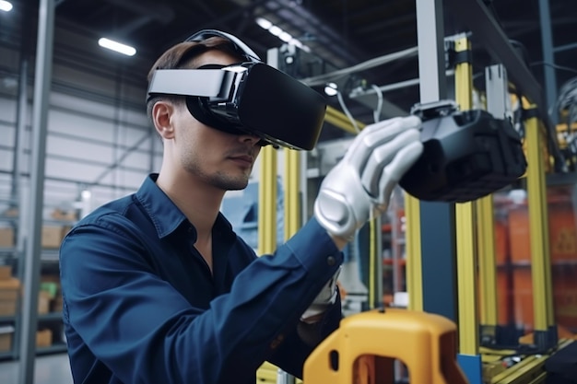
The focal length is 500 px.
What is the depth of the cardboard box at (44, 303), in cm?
643.8
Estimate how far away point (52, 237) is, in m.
6.535
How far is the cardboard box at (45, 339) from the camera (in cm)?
618.0
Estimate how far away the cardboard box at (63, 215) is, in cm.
691.4
